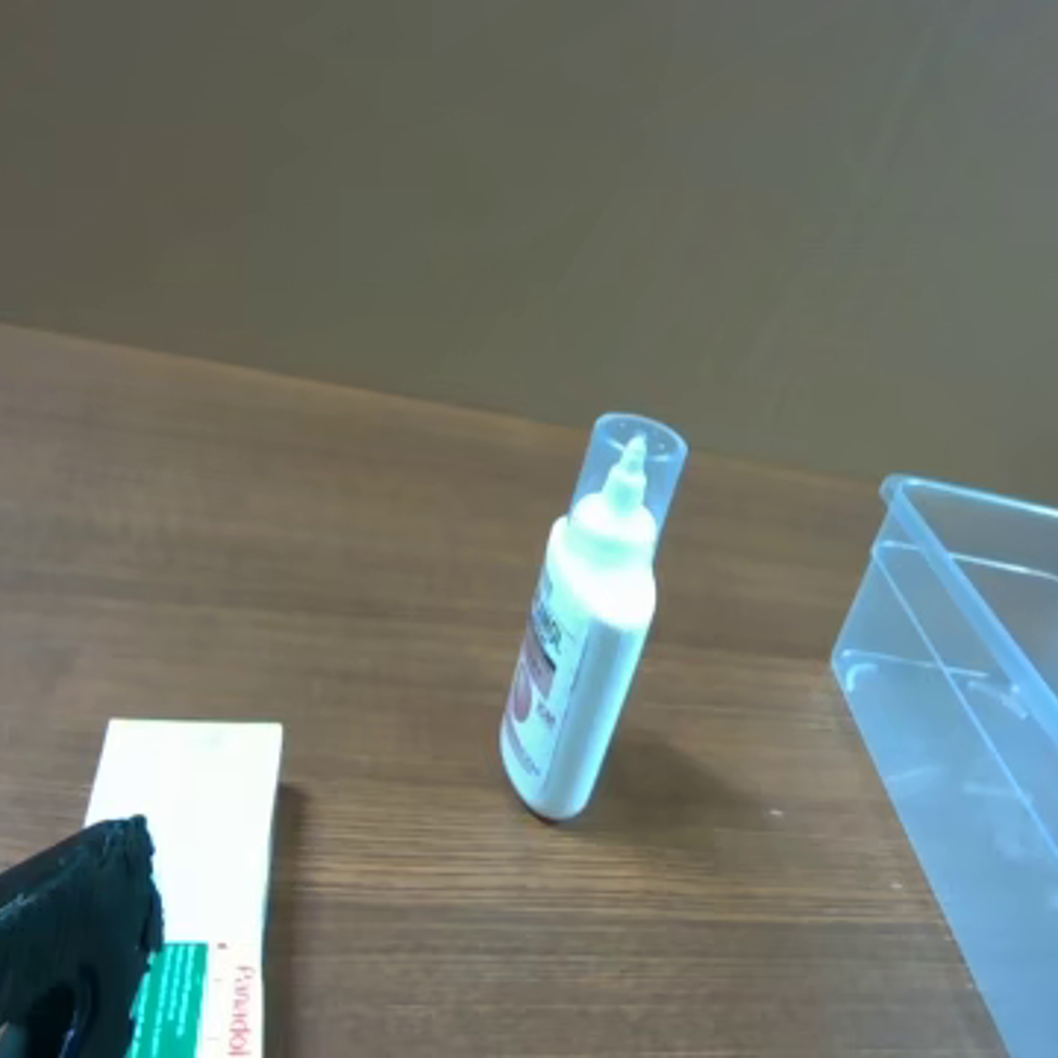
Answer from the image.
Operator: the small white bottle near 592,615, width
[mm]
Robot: 38 mm.
